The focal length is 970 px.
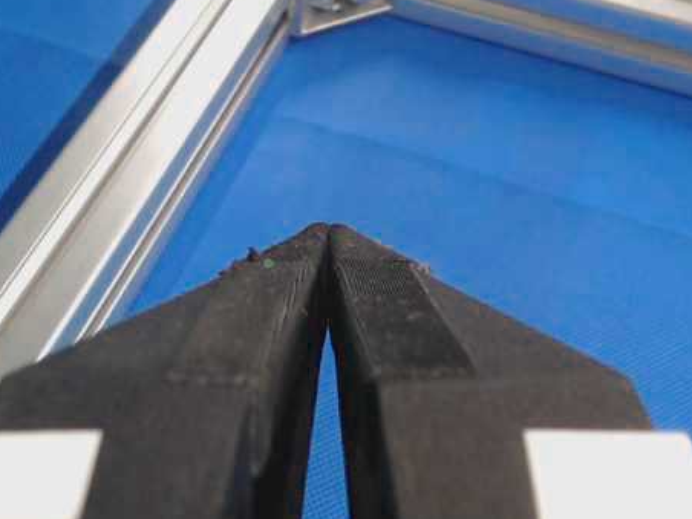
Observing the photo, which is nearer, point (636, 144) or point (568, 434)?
point (568, 434)

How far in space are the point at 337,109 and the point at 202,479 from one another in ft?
0.848

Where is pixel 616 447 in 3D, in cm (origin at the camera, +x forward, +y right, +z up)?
(6.9, 1.9, -1.3)

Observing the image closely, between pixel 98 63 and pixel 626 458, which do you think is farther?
pixel 98 63

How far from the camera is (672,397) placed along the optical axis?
261mm

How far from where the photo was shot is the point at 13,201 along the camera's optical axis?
0.929 feet

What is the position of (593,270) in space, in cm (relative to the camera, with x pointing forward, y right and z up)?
(28.5, 7.1, -0.3)

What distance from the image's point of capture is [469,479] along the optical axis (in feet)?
0.218

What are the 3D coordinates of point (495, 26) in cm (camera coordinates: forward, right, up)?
(33.6, 5.2, 8.1)

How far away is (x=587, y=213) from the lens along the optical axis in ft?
0.976

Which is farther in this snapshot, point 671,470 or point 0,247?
point 0,247

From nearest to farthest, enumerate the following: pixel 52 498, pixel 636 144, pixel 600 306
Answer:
pixel 52 498, pixel 600 306, pixel 636 144

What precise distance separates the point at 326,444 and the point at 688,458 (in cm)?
18.0

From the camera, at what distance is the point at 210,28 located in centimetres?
30.8

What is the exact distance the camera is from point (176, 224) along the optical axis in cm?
28.0

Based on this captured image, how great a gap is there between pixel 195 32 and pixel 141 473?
25.3 centimetres

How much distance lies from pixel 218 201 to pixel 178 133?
0.089 ft

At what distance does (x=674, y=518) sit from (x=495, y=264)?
0.724 feet

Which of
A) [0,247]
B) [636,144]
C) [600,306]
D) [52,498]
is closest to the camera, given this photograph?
[52,498]

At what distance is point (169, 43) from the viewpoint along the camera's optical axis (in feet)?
0.962

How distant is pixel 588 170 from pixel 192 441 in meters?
0.258

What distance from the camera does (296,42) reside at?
13.18 inches

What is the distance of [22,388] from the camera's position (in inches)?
2.96
